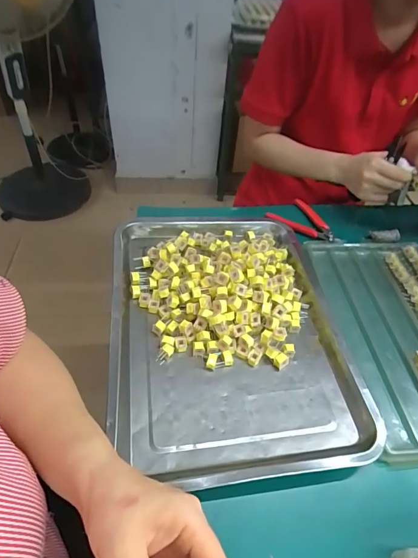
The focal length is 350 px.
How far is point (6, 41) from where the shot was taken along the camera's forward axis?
3.915 ft

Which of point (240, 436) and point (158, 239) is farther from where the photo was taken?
point (158, 239)

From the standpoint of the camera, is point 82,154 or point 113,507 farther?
point 82,154

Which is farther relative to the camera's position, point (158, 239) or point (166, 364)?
point (158, 239)

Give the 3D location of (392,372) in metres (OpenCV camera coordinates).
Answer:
(0.236, 0.120, 0.449)

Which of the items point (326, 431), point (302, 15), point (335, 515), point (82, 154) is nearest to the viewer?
point (335, 515)

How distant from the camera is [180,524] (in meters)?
0.220

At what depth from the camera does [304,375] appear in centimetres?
42.5

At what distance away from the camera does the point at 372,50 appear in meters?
0.611

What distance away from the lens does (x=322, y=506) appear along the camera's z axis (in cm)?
34.6

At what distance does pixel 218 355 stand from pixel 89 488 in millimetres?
226

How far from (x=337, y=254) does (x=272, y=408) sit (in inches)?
11.63

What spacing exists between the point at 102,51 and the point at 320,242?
1.322 metres

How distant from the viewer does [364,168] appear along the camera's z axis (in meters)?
0.559

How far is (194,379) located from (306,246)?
0.978ft

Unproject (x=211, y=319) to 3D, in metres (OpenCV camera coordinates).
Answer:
(0.003, 0.049, 0.422)

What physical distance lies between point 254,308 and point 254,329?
2.8cm

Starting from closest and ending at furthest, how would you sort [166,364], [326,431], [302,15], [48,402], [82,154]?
[48,402], [326,431], [166,364], [302,15], [82,154]

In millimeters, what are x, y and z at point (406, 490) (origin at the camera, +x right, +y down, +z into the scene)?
(202, 216, 357)

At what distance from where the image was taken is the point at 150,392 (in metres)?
0.395

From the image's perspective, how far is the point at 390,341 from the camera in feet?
1.554

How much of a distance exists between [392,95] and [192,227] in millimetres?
443

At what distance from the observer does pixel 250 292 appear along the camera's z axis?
458mm
